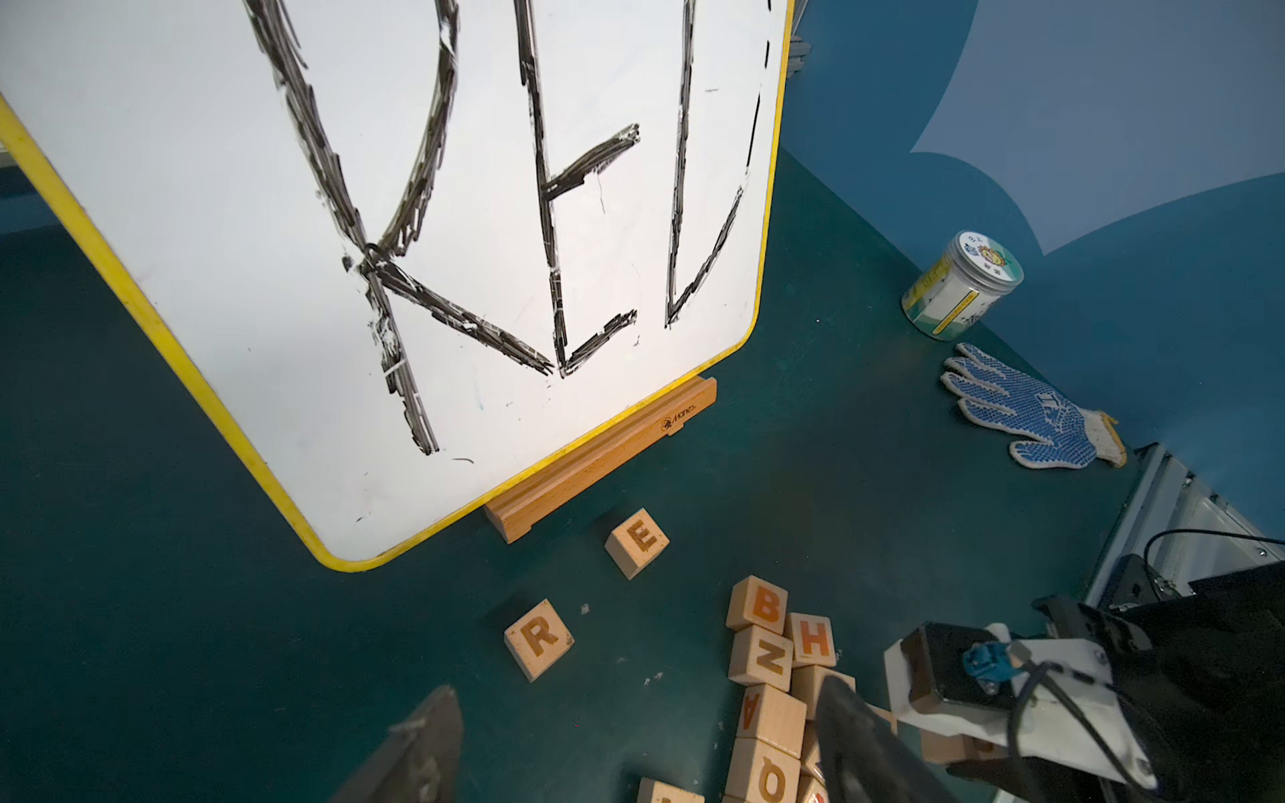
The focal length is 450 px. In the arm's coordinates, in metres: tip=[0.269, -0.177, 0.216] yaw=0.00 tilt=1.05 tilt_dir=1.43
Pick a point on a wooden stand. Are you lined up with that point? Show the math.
Wooden stand: at (577, 470)
Where the gripper would land if it went straight down: (551, 711)
Gap right in the image ≈ -0.001 m
Gap up in the image ≈ 0.119 m
Image right, in the arm's axes = (cos(yaw), sin(yaw)) = (cos(0.00), sin(0.00)) = (1.000, 0.000)
Image up, in the arm's axes = (-sin(yaw), cos(yaw)) = (0.000, 1.000)
Move = gap right * image right + gap up * image up = -0.001 * (1.000, 0.000) + 0.119 * (0.000, 1.000) = (-0.001, 0.119) m
New position = tip + move = (0.269, -0.177) + (-0.001, 0.119) = (0.268, -0.058) m
Length of the move = sqrt((-0.001)^2 + 0.119^2) = 0.119 m
Lined up (within 0.02 m)? 0.119 >= 0.02, so no
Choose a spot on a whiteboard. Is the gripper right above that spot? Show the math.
Whiteboard: at (421, 215)
Where the gripper would land if it went straight down: (551, 711)
Gap right in the image ≈ -0.083 m
Gap up in the image ≈ 0.156 m
Image right, in the arm's axes = (cos(yaw), sin(yaw)) = (cos(0.00), sin(0.00)) = (1.000, 0.000)
Image up, in the arm's axes = (-sin(yaw), cos(yaw)) = (0.000, 1.000)
Move = gap right * image right + gap up * image up = -0.083 * (1.000, 0.000) + 0.156 * (0.000, 1.000) = (-0.083, 0.156) m
New position = tip + move = (0.269, -0.177) + (-0.083, 0.156) = (0.186, -0.021) m
Length of the move = sqrt((-0.083)^2 + 0.156^2) = 0.177 m
Lined up (within 0.02 m)? 0.177 >= 0.02, so no
